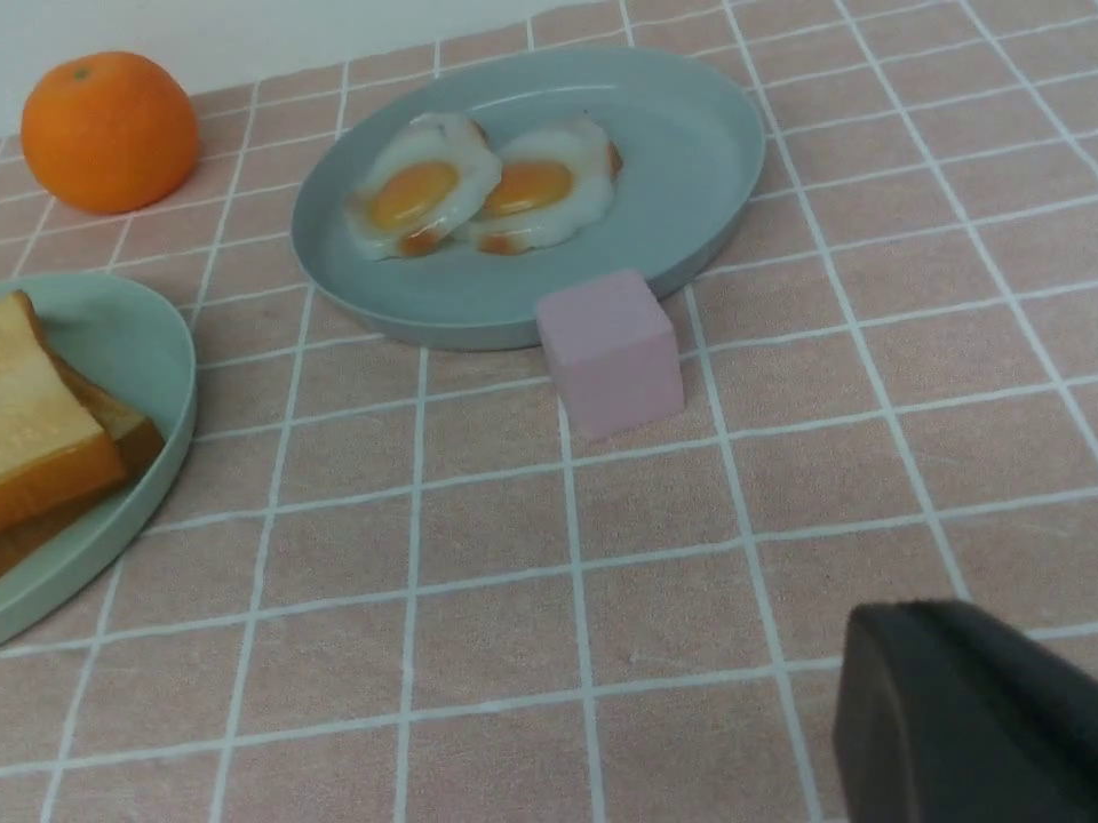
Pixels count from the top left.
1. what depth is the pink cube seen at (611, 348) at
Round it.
30 centimeters
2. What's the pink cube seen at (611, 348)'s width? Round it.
4 centimeters
